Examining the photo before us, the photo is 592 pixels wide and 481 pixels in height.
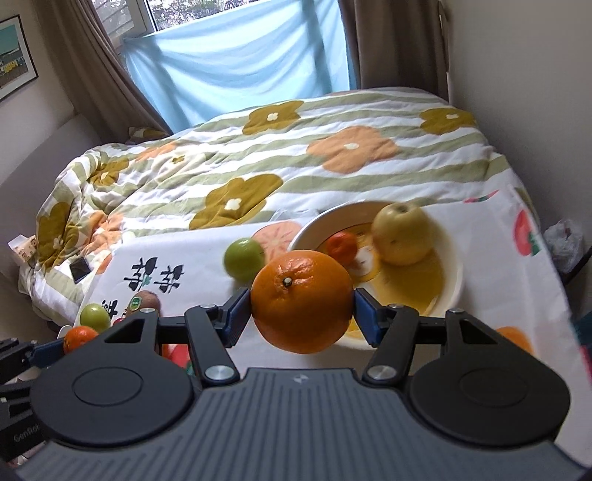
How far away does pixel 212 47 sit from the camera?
1274mm

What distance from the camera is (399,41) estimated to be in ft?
3.604

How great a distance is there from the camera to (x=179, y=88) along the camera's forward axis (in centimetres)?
143.1

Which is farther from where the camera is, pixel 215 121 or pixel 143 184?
pixel 215 121

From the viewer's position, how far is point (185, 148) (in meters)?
1.138

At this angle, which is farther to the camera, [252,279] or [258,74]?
[258,74]

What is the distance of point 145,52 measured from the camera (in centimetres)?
123.6

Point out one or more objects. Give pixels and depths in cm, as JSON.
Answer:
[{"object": "bowl", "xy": [453, 296], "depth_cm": 23.5}, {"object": "bed", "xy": [333, 155], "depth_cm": 84.3}, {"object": "fruit-print cloth", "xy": [492, 281], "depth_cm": 26.4}]

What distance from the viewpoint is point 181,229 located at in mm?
790

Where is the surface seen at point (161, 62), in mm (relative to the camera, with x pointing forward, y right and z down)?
(1298, -831, -997)

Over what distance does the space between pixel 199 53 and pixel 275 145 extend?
918 mm

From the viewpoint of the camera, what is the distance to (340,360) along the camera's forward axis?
0.252 m

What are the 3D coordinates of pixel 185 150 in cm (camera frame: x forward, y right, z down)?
(112.4, -50.8, -34.4)

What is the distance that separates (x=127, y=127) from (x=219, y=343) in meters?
1.984

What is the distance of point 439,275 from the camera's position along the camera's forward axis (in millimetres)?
282

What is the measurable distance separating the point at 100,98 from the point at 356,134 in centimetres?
161.1

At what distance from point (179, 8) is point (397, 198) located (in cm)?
156.3

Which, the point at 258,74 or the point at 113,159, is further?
the point at 258,74
